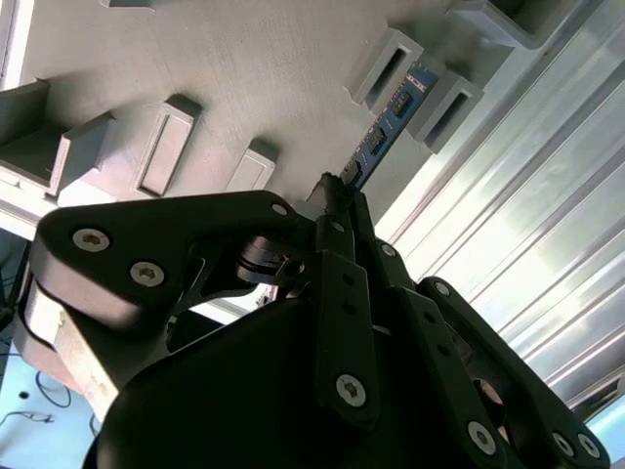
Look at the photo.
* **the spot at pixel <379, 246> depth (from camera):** 133mm
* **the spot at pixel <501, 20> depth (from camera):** 149mm
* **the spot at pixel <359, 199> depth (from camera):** 154mm
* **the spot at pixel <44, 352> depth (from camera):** 84mm
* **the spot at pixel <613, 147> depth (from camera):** 219mm
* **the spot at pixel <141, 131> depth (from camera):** 211mm
